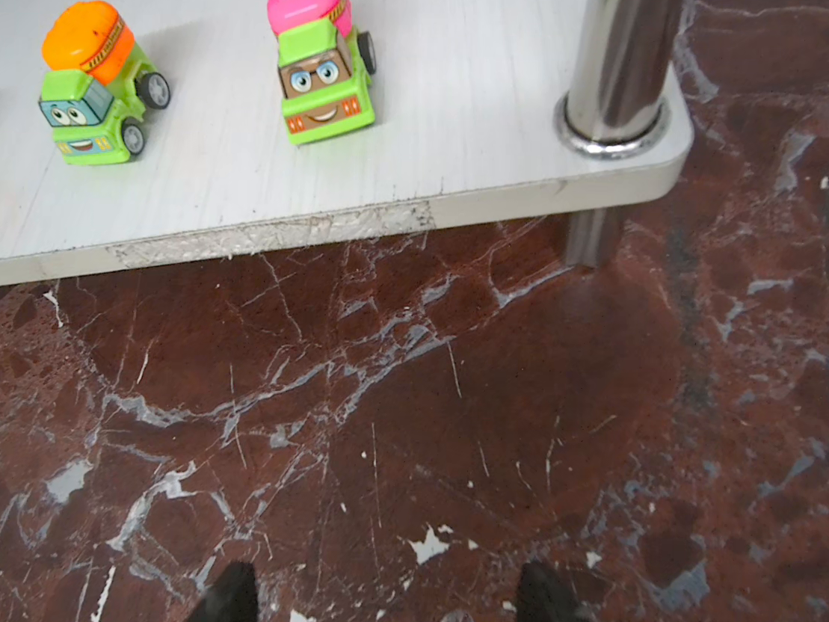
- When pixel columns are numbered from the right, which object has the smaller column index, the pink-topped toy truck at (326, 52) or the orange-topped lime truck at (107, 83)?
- The pink-topped toy truck
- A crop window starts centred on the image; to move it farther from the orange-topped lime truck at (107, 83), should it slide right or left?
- Right
